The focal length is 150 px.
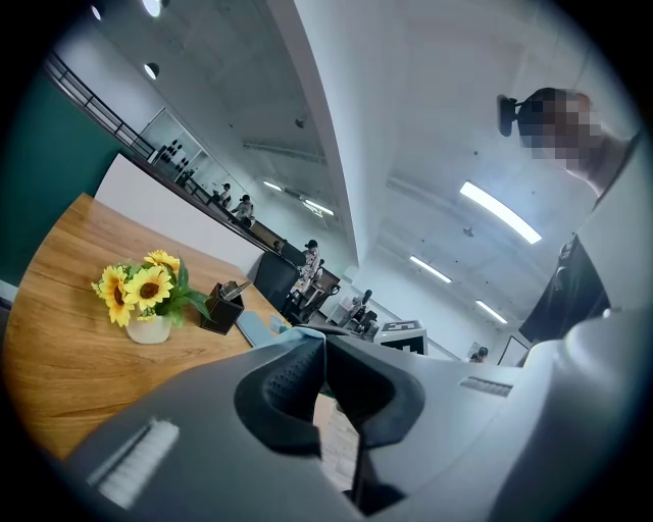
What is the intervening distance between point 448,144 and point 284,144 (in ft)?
12.061

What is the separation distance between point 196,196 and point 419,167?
5.098 metres

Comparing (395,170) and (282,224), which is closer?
(395,170)

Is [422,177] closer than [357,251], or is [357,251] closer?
[422,177]

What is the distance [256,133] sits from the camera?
343.5 cm

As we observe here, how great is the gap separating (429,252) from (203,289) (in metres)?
4.842

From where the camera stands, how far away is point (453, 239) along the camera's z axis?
289.3cm

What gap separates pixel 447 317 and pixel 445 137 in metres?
4.944

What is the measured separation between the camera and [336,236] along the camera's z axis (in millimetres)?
5205

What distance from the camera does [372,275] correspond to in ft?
16.003

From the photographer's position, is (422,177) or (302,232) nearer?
(422,177)

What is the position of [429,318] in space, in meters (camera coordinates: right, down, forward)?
(3.213, 1.877, 4.158)

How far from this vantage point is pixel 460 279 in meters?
3.739

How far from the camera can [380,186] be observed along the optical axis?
2.759 metres

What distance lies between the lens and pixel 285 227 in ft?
17.074

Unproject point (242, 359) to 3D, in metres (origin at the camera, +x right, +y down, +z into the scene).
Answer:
(-0.045, 0.053, 0.067)

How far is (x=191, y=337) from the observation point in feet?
0.956

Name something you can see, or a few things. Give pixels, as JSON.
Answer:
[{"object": "pouch", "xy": [290, 334]}]
